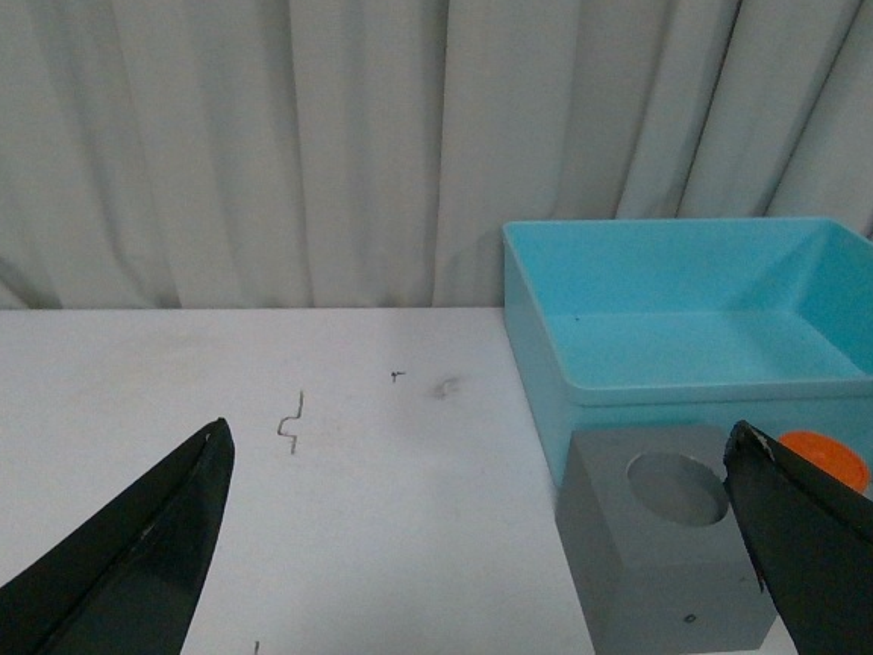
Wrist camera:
Is the round-recess cube located at (672, 558) at a distance of less than 10 cm from the tips of the gripper fingers?
No.
